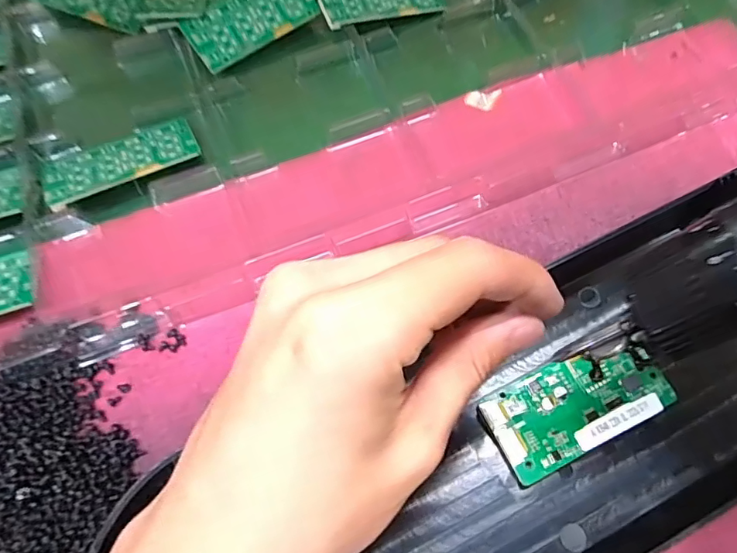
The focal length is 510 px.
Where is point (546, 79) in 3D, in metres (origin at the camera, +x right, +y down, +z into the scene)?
(0.129, -0.140, 0.360)

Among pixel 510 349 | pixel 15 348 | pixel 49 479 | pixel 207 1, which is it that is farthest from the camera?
pixel 207 1

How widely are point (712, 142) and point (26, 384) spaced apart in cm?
43.7

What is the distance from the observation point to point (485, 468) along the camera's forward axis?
9.96 inches

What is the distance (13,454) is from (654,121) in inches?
16.58

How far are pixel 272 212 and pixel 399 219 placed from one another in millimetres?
82

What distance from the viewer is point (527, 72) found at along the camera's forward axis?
0.363 metres

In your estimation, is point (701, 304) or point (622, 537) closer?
point (701, 304)

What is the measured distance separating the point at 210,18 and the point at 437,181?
0.214 metres

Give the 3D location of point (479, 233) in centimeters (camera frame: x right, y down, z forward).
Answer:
(7.1, -2.6, 31.5)

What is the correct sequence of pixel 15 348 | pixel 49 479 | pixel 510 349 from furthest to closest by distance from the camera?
pixel 15 348
pixel 49 479
pixel 510 349

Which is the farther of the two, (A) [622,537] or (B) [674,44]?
(B) [674,44]

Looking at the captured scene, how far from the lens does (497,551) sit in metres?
0.236

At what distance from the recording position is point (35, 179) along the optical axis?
359 millimetres

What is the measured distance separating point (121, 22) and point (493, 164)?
310 millimetres

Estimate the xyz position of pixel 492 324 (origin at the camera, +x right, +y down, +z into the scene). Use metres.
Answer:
(0.039, 0.015, 0.156)

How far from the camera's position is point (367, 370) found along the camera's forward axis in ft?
0.382

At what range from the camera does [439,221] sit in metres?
0.321

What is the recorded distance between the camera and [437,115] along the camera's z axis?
0.355 metres

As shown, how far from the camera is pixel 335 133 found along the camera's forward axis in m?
0.349

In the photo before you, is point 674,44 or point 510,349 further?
point 674,44

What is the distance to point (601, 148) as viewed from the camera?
330 mm

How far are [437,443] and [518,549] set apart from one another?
0.135 metres
